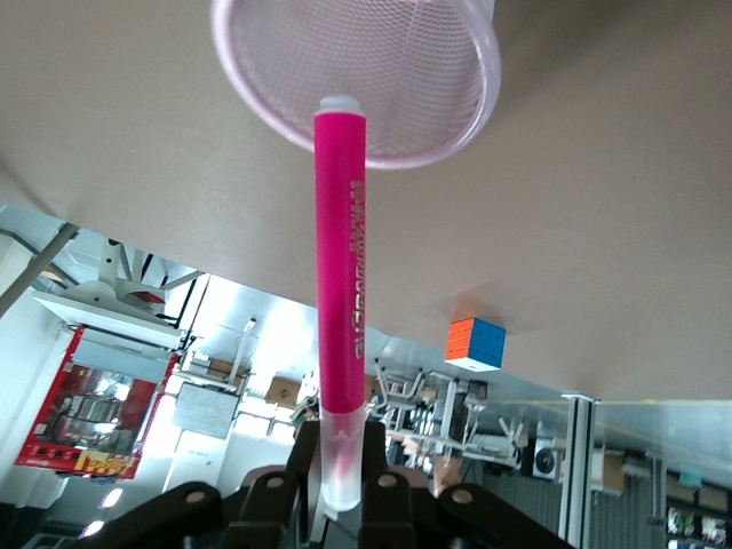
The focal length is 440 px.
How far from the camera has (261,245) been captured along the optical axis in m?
0.560

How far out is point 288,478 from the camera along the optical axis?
0.390ft

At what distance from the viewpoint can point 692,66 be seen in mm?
214

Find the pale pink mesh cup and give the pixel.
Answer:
[452, 69]

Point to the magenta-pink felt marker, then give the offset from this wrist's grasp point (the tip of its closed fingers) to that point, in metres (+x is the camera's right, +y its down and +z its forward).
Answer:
(341, 287), offset (0.002, -0.060, -0.035)

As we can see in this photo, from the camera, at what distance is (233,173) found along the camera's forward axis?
0.404 m

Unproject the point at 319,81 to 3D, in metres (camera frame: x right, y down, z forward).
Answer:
(-0.020, -0.078, 0.174)

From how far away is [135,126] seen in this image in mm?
365

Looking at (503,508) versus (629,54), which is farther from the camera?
(629,54)

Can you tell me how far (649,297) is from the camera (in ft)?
1.524

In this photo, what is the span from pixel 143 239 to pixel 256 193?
29.8 cm

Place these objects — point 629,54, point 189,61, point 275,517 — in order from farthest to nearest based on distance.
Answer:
point 189,61 → point 629,54 → point 275,517

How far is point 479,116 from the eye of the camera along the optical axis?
0.561 ft

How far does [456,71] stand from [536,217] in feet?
0.720

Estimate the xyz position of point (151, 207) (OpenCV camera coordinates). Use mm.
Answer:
(-257, -85, 520)

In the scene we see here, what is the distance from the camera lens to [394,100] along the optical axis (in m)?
0.183

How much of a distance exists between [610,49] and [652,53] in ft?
0.063

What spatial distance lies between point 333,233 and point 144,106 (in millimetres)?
295

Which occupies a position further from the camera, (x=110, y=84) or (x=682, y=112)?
(x=110, y=84)
